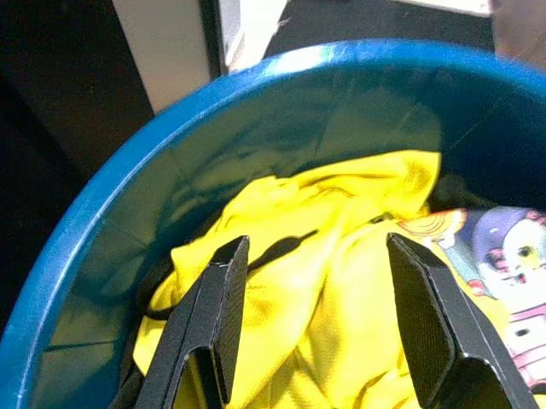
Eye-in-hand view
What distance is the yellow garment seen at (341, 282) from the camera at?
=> 17.8 centimeters
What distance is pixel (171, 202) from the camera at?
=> 18.6 centimeters
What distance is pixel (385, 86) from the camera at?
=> 19.3 centimeters
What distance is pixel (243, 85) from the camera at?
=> 16.1 centimeters
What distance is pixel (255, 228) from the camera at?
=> 20.2 centimeters
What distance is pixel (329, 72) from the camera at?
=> 17.5 centimeters
